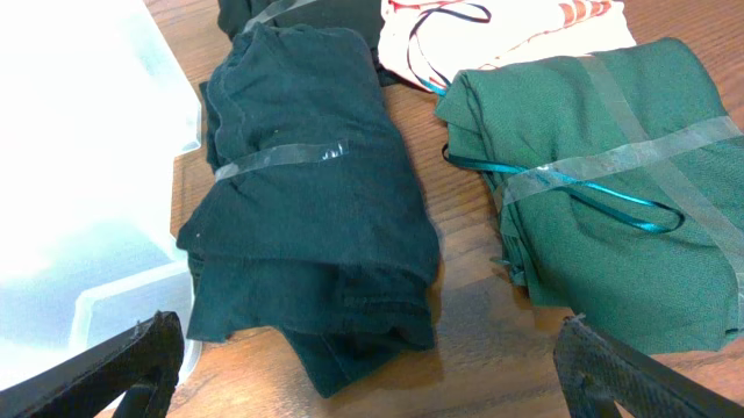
The horizontal and vertical correction to target the pink garment located at [526, 30] is 4.0 in to the right and 2.9 in up.
The scene depth at the pink garment located at [526, 30] is 9.6 in.
To be level with the green garment located at [649, 282], the gripper must still advance 2.2 in.
With the gripper as reference, the green garment located at [649, 282] sits to the right.
